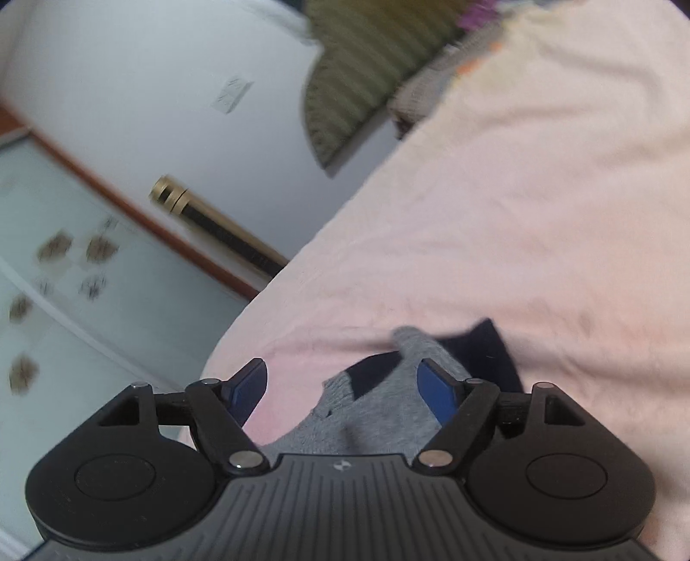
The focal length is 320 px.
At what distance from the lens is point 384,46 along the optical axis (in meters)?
1.037

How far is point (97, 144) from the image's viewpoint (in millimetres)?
1217

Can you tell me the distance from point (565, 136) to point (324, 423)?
30.9 centimetres

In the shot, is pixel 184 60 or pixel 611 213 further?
pixel 184 60

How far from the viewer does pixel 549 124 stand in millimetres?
215

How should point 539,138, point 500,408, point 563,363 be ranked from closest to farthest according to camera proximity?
point 500,408 → point 563,363 → point 539,138

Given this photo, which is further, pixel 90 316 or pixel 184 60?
pixel 184 60

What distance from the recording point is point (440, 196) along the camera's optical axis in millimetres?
323

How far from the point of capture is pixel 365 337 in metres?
0.280

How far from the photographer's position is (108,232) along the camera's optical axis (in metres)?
1.259

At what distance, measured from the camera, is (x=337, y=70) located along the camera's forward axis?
43.35 inches

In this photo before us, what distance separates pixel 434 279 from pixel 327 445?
15.5cm

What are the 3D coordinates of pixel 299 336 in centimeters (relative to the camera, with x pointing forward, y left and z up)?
(40.9, 5.6, -6.2)

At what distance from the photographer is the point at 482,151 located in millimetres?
296

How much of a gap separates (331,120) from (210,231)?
698mm

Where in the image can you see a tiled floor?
[65,281]

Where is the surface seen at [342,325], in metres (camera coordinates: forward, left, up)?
(0.336, 0.001, -0.039)

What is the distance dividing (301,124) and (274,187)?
0.322 m

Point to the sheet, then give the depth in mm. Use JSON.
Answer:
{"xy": [539, 216], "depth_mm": 184}
